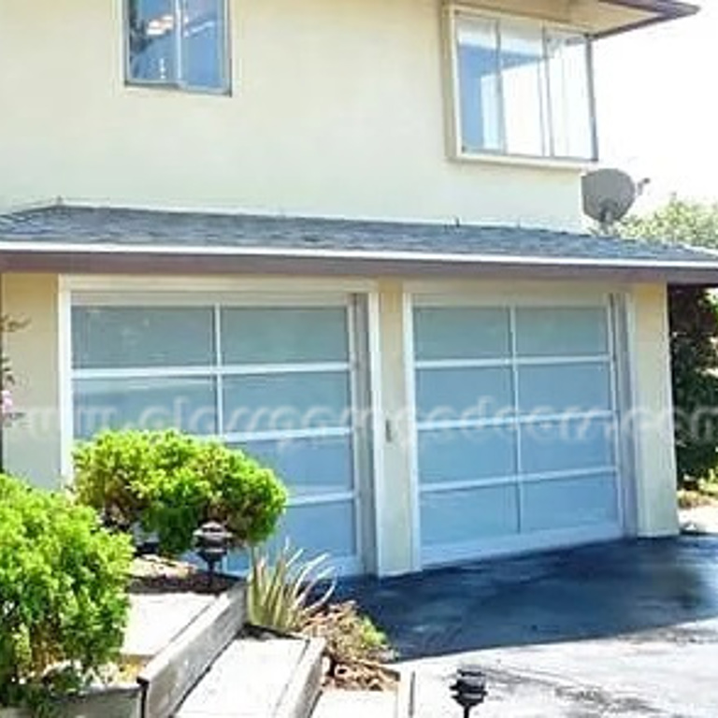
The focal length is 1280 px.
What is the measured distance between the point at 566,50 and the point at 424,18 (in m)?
2.43

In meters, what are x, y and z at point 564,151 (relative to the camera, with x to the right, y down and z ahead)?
(2.73, -2.76, 17.02)

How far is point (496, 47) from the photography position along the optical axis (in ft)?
53.7

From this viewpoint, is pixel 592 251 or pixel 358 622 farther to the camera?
pixel 592 251

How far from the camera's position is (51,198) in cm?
1280

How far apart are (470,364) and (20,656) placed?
10547mm

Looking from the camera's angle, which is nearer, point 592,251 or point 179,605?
point 179,605

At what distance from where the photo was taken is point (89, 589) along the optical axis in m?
4.99

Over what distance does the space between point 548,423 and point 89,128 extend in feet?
21.4

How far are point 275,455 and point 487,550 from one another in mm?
3095

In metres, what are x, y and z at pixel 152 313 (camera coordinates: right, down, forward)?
(-2.03, -0.45, 12.58)

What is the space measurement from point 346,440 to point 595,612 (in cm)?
362

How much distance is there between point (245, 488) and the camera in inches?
340

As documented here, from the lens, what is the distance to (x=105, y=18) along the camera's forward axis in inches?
521

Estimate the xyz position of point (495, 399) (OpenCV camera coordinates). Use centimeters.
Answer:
(162, 48, 1512)

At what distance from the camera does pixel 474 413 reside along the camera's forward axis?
14.9 m

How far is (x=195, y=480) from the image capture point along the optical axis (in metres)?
8.63

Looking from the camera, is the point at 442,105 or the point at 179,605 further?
the point at 442,105

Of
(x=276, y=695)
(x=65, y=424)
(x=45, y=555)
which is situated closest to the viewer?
(x=45, y=555)

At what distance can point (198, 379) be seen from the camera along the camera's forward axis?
1279cm

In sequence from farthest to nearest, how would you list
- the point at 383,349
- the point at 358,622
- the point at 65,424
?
the point at 383,349
the point at 65,424
the point at 358,622

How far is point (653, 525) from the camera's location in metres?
16.3

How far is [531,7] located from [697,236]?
3704 centimetres
